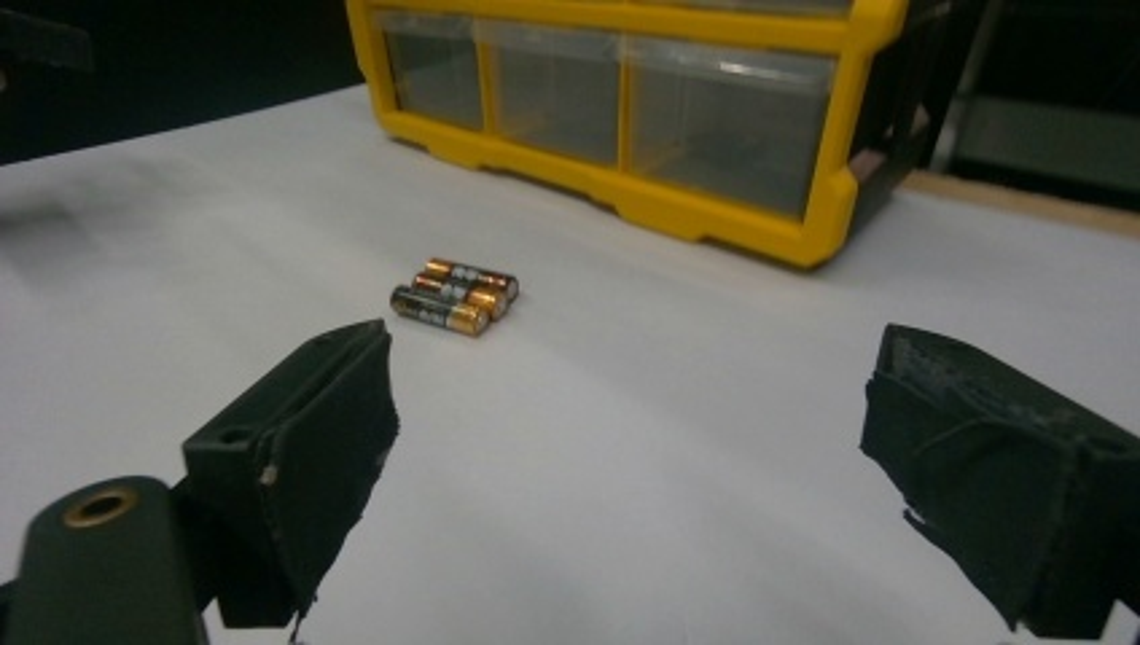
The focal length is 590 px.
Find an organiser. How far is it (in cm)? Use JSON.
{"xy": [727, 114], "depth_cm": 30.2}
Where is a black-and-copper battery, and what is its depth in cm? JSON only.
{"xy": [458, 315], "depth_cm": 27.0}
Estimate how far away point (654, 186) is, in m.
0.350
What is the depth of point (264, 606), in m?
0.067
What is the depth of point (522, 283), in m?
0.312
